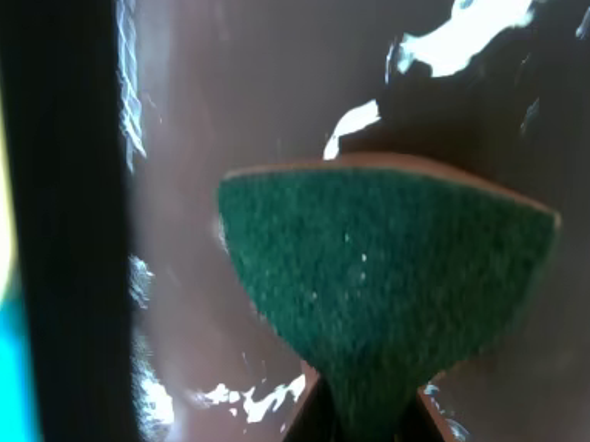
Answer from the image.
By what amount is the spot at (429, 90) deeper than the spot at (375, 418) (millimeters)? Return JSON.
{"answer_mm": 50}
What's farther from the viewpoint: the spot at (382, 82) or the spot at (248, 268)? Return JSON.
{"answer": "spot at (382, 82)"}
Is the spot at (120, 184) farther from the camera than the spot at (573, 316)? Return JSON.
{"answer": true}
